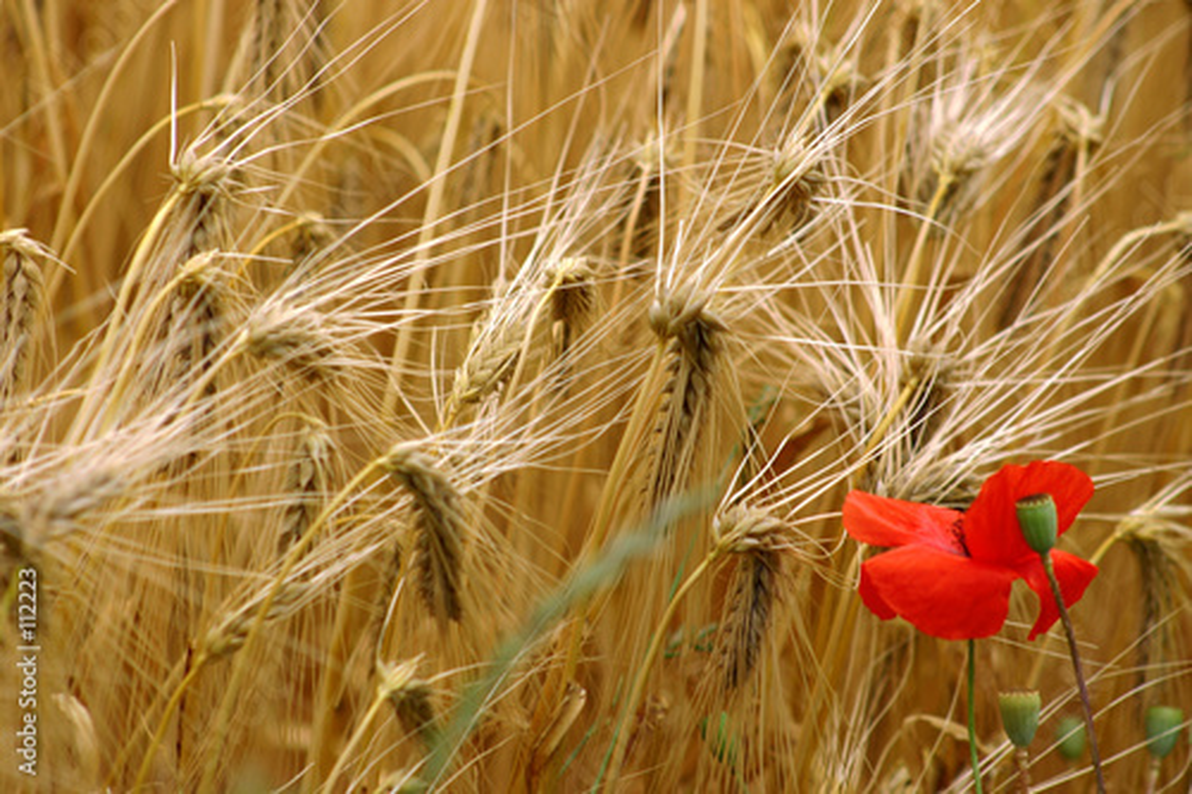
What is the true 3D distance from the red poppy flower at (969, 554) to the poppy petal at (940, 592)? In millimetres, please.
34 millimetres
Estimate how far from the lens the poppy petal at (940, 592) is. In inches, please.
21.8 inches
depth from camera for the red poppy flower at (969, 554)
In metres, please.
0.584 metres
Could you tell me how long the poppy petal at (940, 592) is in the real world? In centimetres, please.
4.5 centimetres
